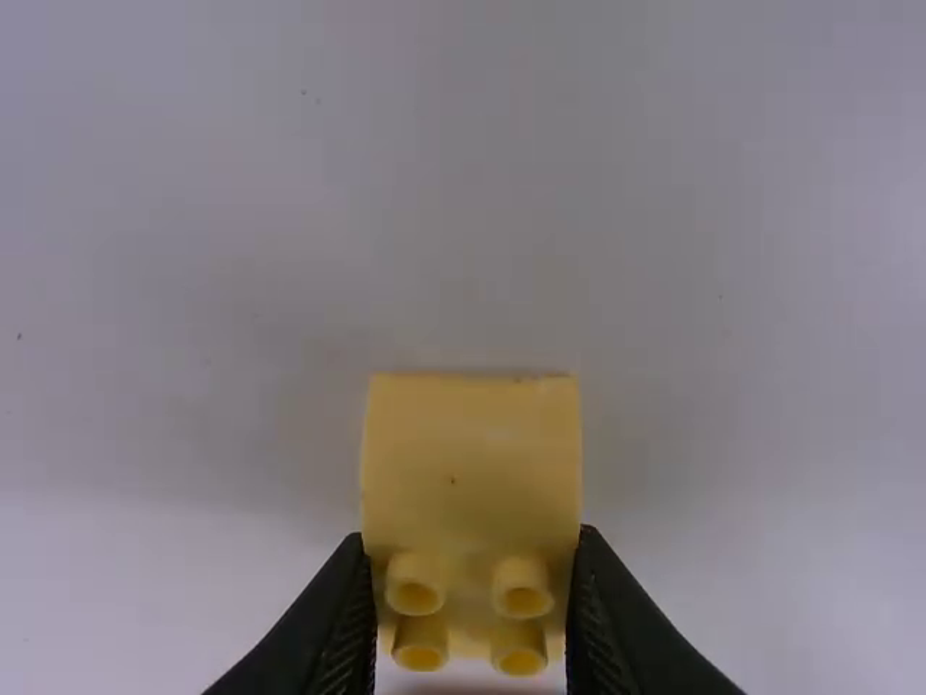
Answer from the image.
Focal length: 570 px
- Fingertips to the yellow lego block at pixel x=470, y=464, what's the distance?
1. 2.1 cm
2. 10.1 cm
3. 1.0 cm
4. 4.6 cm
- 1
